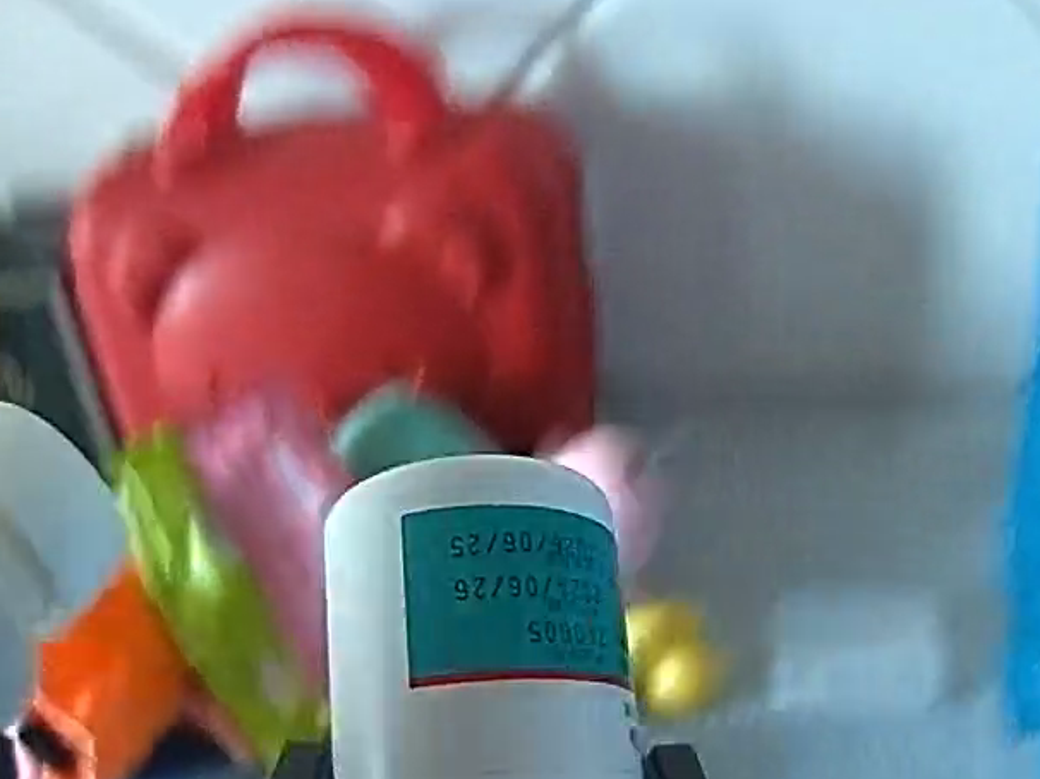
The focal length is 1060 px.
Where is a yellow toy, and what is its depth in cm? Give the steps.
Location: (675, 666)
Endpoints: (671, 599), (688, 719)
Size in the image = √((688 - 671)² + (719 - 599)²) = 121 px
Actual size ≈ 5.8 cm
Depth = focal length · actual size / size in the image = 1060 · 5.8 / 121 = 50.8 cm
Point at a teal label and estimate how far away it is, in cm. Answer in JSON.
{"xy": [486, 683], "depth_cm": 10.1}
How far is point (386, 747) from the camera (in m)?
0.101
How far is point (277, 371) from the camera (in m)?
0.552
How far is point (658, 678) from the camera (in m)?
0.487
